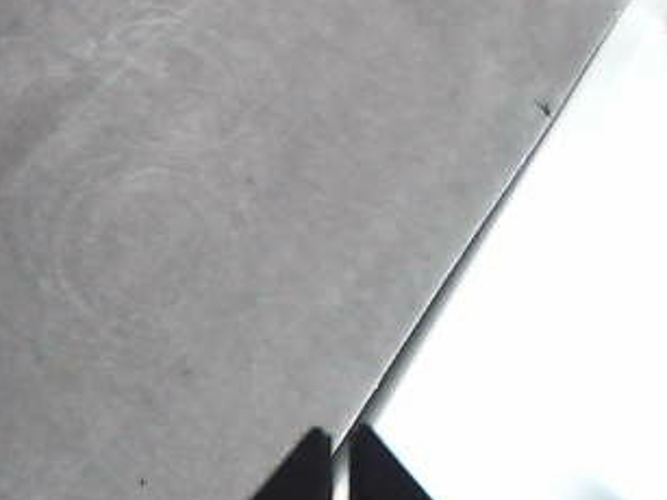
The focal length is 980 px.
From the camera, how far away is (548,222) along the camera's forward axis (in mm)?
425

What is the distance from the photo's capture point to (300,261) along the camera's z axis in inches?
14.32

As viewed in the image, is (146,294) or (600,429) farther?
(600,429)

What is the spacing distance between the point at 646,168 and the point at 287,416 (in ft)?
0.724

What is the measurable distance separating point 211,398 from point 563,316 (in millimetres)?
161

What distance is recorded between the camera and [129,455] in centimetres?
31.8

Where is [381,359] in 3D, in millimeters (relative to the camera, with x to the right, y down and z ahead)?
(18, 41, 370)

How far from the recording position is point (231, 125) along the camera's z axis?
1.196 feet

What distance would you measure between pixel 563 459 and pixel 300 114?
17.3cm

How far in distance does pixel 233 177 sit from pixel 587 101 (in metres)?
0.186

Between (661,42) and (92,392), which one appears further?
(661,42)

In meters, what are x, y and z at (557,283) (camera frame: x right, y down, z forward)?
(0.095, 0.014, 0.419)

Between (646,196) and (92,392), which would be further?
(646,196)

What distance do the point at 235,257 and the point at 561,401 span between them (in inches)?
5.91

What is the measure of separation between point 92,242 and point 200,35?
0.303 feet

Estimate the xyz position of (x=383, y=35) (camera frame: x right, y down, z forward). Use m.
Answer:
(0.021, -0.090, 0.409)

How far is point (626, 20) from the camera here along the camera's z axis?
481 mm

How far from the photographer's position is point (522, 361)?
400mm

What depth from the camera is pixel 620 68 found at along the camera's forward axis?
46.9 centimetres

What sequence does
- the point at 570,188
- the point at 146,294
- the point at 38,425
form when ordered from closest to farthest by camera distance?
the point at 38,425, the point at 146,294, the point at 570,188

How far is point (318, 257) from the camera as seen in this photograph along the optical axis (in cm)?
36.8

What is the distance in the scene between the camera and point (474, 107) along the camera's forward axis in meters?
0.422

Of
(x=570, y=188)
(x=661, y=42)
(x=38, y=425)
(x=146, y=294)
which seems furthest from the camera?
(x=661, y=42)
